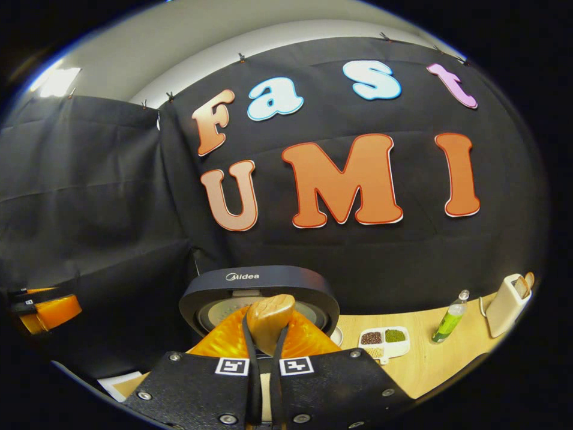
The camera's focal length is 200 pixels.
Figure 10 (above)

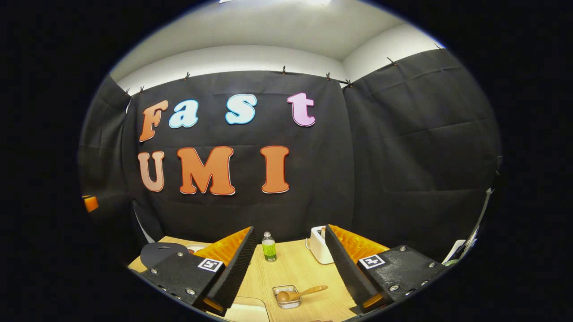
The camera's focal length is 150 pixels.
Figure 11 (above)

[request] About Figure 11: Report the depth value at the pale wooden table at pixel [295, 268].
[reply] Depth: 50 cm.
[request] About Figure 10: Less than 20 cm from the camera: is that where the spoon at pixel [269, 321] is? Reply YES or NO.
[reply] YES
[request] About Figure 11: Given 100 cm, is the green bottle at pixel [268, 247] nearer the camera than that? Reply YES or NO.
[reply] YES
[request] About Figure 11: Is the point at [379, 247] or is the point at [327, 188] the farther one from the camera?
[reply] It's the point at [327, 188].
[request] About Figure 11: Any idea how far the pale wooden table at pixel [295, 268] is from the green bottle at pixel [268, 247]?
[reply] Just about 18 cm.
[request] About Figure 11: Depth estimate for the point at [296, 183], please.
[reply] I'd say 86 cm.
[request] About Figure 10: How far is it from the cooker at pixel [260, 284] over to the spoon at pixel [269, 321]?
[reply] Around 8 cm, point to point.
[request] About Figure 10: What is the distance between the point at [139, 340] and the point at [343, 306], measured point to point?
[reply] Approximately 94 cm.
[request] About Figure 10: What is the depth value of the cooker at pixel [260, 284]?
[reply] 18 cm from the camera.
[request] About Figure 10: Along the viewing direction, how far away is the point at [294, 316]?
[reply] 11 cm from the camera.
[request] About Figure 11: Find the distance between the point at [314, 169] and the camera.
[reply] Maybe 89 cm.
